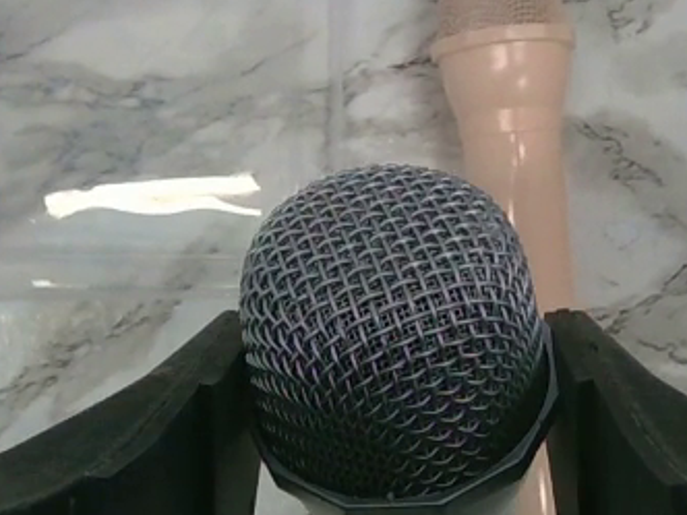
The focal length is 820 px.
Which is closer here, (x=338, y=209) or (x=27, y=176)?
(x=338, y=209)

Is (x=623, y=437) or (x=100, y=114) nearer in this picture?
(x=623, y=437)

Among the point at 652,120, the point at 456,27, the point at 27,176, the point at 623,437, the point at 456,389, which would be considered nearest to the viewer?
the point at 623,437

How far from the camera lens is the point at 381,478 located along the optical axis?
4.45 inches

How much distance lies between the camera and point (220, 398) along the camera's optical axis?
114 mm

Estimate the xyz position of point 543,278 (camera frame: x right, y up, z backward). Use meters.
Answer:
(0.067, -0.007, -0.269)

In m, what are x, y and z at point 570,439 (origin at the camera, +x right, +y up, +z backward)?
(0.034, -0.027, -0.119)

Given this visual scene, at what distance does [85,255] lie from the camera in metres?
0.29

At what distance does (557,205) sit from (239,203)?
112mm

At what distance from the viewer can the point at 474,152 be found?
0.28 meters

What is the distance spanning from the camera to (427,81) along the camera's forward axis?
0.988 feet

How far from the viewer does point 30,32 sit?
0.944ft

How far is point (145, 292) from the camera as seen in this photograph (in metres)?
0.29

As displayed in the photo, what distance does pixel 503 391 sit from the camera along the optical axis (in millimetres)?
112

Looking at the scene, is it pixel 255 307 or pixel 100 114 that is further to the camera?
pixel 100 114

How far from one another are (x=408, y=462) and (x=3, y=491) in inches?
2.05

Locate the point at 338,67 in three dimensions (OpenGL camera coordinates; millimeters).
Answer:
(-2, 70, -298)

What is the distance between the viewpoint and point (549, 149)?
268 mm

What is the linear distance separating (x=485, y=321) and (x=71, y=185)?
0.699 ft

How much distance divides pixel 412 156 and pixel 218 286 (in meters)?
0.08

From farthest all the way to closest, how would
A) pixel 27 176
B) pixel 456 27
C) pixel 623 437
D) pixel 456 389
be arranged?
pixel 27 176 > pixel 456 27 > pixel 456 389 > pixel 623 437

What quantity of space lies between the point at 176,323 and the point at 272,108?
0.08 metres

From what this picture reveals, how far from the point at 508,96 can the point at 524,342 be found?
16.4 centimetres
